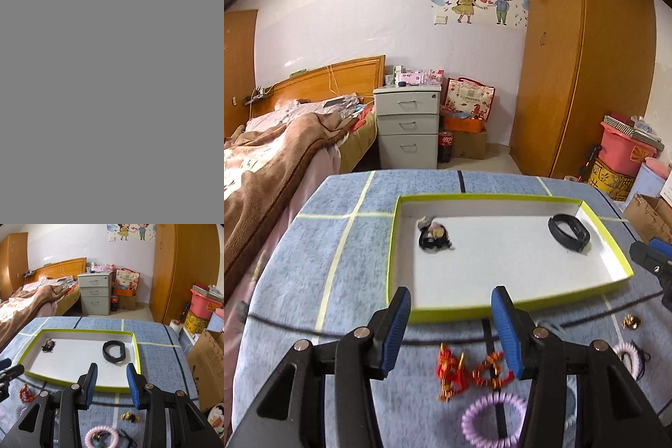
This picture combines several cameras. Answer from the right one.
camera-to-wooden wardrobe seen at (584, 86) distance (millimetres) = 679
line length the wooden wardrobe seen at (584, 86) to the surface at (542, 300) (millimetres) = 1044
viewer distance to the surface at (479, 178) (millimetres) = 355
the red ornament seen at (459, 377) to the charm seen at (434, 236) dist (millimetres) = 148
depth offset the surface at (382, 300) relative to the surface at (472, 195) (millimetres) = -83
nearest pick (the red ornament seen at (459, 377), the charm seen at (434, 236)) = red ornament
